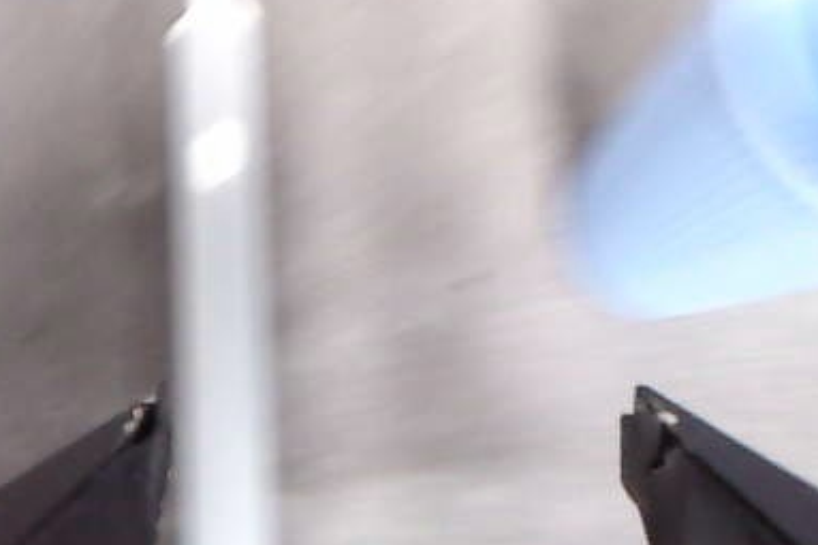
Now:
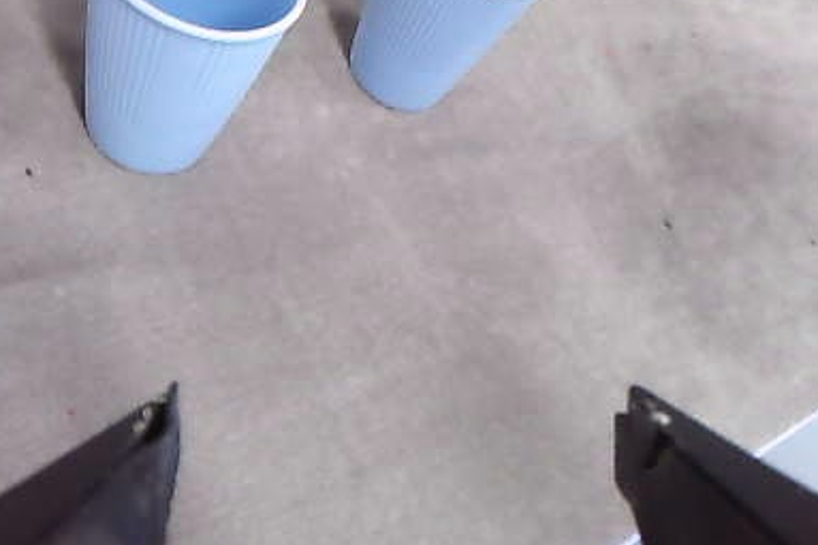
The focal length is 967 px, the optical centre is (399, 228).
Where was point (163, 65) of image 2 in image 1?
[764, 244]
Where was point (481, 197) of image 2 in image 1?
out of view
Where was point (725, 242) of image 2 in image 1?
out of view
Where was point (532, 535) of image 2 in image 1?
out of view
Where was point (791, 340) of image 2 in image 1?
out of view
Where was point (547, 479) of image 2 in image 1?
out of view
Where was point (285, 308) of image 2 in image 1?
out of view
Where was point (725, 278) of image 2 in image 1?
out of view
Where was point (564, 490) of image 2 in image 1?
out of view
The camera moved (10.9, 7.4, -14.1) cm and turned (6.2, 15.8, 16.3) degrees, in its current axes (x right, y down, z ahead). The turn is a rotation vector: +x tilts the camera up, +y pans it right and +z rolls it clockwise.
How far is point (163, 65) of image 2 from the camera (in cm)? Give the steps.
In image 1: (764, 244)
Lens distortion: small
With the camera's turn undone = (764, 244) rotated by (-6.2, -15.8, -16.3) degrees = (490, 283)
Parallax in x = 490 - 163 = 327 px
Pixels from centre = 490 - 399 = 91 px
Depth = (focal length * move right - pixels from centre * move ahead) / parallax = (967 * 10.9 - 91 * (-14.1)) / 327 = (10540.3 - (-1283.1)) / 327 = 11823.4 / 327 = 36.2 cm
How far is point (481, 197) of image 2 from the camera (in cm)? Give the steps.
In image 1: out of view, so can't triangulate
Estimated depth ~ 51.1 cm
